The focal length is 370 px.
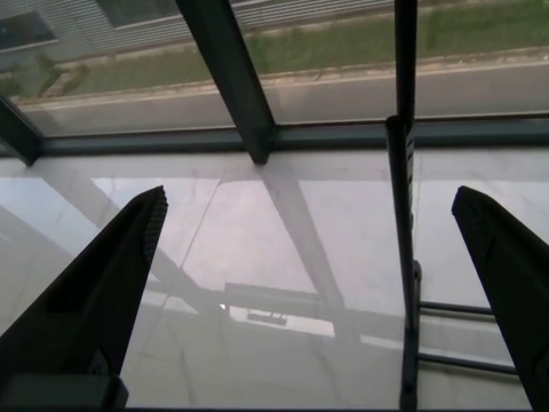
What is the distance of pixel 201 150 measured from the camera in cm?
172.0

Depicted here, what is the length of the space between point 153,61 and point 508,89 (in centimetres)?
130.0

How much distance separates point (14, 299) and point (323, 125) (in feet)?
4.71

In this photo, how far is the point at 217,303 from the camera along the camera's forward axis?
123.7 cm

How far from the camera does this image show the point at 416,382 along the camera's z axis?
3.013 ft

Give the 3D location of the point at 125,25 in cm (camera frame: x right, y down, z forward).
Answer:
(-55.8, -67.5, 140.2)

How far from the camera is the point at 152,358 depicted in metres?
1.18

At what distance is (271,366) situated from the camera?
1066mm

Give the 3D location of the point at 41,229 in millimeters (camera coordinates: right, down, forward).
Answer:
(-1069, 109, 1721)

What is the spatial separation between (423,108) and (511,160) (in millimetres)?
342

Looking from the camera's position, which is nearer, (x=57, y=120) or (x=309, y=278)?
(x=309, y=278)

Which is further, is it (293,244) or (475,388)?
(293,244)

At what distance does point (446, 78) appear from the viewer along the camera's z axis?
4.097 ft

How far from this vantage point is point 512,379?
88.3cm

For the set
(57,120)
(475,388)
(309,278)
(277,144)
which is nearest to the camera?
(475,388)

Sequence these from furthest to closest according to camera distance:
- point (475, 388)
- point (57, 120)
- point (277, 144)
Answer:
point (57, 120) → point (277, 144) → point (475, 388)

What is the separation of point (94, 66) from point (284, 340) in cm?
137.9

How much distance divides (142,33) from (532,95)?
138.8 centimetres

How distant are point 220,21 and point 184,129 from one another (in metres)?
0.68

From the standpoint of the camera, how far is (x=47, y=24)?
149.4 cm

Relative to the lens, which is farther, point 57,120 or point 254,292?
point 57,120

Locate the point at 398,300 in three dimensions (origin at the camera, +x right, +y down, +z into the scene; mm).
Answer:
(360, 274, 1078)

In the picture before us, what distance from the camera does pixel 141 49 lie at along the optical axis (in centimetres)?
147.0
